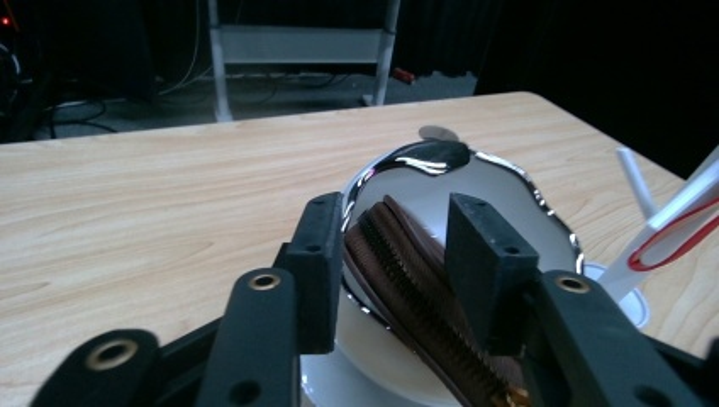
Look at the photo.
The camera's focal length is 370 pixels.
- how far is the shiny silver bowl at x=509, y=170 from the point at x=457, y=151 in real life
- 4.2 cm
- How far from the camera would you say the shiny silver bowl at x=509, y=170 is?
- 21.0 cm
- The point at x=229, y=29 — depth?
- 147.1 cm
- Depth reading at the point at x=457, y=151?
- 18.8 cm
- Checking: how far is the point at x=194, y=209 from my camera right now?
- 29.7 cm
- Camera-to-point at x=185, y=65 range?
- 170.5 cm
